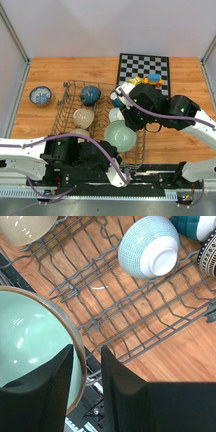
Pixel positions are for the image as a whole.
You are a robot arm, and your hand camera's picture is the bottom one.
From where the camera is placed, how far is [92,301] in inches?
16.26

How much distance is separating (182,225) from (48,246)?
0.839ft

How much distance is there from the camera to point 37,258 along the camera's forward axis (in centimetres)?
39.7

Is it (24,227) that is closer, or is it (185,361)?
(24,227)

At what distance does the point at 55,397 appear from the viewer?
83 mm

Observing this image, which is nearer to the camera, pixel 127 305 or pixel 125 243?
pixel 125 243

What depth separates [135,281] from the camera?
0.40m

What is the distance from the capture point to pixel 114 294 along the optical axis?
41.1cm

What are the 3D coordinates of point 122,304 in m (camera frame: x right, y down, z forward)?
(0.031, -0.042, 0.415)

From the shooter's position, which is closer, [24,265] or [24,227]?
[24,227]

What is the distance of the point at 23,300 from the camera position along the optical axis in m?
0.15

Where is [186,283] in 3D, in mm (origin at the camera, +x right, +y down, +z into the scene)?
(160, -83, 407)

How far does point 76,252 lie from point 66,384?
0.34 m

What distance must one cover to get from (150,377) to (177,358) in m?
0.07

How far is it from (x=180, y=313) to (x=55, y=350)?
1.028ft

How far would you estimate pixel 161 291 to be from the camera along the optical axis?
0.41 m

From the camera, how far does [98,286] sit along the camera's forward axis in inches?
16.08
